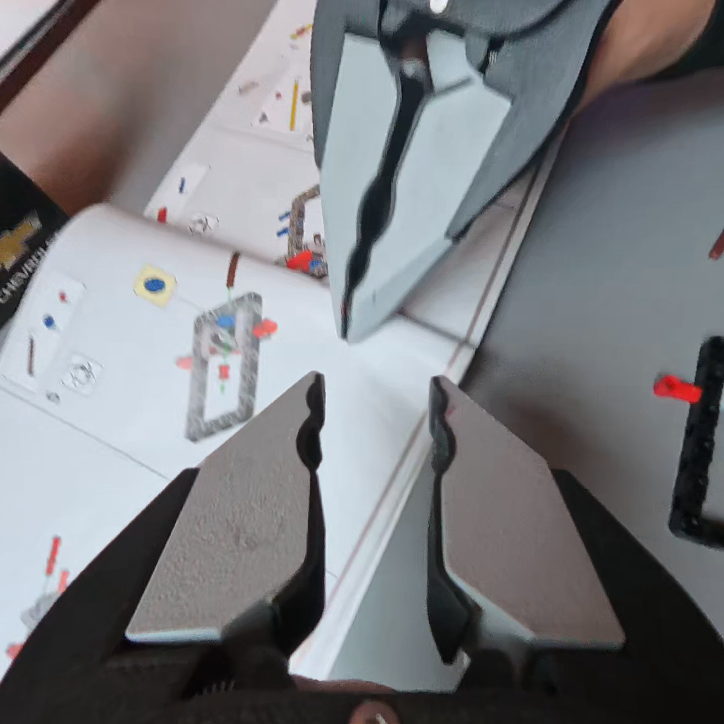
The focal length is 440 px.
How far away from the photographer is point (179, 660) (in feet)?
0.185

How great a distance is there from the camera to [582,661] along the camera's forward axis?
2.13 inches

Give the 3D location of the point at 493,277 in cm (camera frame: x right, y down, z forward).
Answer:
(6.4, -3.9, 21.7)

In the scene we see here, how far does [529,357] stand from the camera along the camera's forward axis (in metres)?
0.203

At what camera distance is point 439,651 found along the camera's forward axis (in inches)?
6.22

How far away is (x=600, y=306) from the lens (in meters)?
0.208

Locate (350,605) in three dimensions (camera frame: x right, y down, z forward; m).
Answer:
(-0.004, 0.098, 0.167)

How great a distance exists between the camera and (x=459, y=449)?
0.096m

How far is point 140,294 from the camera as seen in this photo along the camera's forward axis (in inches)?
8.69

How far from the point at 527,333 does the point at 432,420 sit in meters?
0.106

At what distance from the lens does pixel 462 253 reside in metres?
0.224

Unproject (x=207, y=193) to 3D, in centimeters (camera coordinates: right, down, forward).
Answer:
(-8.2, -8.8, 25.8)

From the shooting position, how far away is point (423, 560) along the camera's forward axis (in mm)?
173
